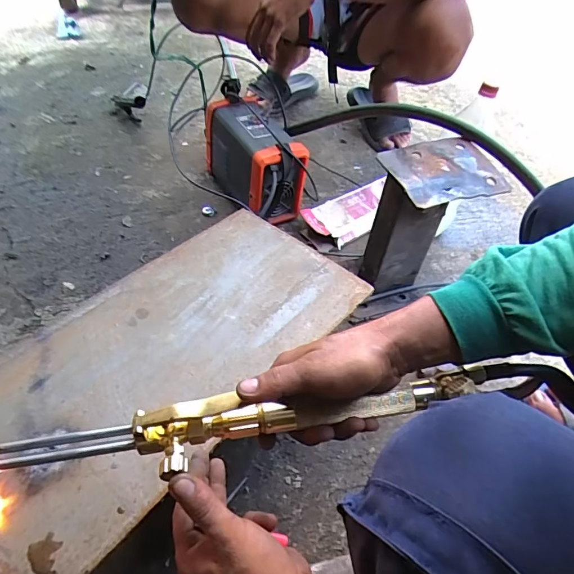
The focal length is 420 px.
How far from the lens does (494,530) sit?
0.591 ft

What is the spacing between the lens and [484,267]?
0.331 metres

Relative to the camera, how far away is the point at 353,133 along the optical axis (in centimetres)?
126.3

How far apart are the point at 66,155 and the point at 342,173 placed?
0.697 metres

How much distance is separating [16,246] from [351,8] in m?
0.975

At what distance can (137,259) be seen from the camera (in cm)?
80.8

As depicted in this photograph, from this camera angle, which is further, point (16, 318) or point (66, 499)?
point (16, 318)

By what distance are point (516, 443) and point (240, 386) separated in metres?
0.185

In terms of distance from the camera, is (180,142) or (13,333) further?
(180,142)

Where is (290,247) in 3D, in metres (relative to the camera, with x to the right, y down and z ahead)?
(0.006, -0.060, 0.647)

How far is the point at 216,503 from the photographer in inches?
12.33

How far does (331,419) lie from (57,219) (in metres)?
0.782

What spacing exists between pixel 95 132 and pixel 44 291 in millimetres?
594

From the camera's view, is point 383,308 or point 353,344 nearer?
point 353,344

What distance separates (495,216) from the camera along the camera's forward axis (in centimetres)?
107.9

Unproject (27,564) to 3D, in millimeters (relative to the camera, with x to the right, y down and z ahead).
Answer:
(-219, 235, 358)

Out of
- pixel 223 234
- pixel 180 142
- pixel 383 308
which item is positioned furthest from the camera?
pixel 180 142

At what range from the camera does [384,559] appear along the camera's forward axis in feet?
0.644

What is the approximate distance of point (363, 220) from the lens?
89.2 centimetres

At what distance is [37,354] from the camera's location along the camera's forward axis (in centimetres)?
49.6

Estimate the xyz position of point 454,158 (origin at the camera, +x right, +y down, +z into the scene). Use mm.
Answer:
(259, -198, 654)

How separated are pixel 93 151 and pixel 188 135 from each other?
0.248 m

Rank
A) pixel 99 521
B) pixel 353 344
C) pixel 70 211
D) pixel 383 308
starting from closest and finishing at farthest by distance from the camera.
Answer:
pixel 353 344 < pixel 99 521 < pixel 383 308 < pixel 70 211
